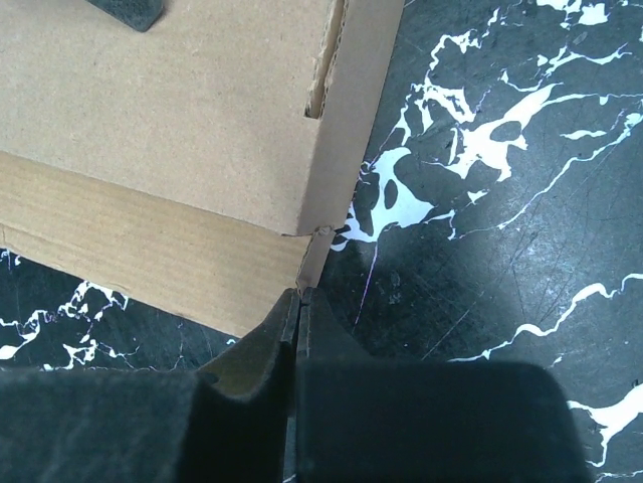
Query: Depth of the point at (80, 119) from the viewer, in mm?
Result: 124 millimeters or so.
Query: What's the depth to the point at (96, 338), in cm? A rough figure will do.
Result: It's 20 centimeters away.
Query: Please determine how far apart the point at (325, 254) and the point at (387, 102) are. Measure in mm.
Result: They're about 58 millimeters apart.
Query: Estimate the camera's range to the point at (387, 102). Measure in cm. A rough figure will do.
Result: Roughly 15 centimeters.
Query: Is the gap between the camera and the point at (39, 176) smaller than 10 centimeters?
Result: No
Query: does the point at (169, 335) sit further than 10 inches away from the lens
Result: No
